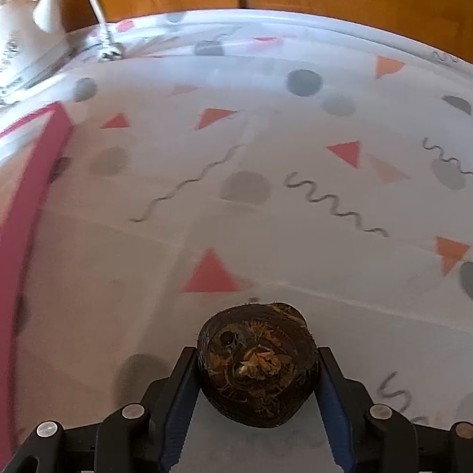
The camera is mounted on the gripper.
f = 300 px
Operator: How wide does the hand have to open to take the dark brown fruit seen at (x=258, y=359)?
Robot: 4.3 cm
Operator: Depth of the pink-edged tray seen at (x=14, y=164) from the viewer?
Robot: 19.7 cm
Operator: What's the z-distance of the dark brown fruit seen at (x=258, y=359) from the camera?
Robot: 9.6 cm
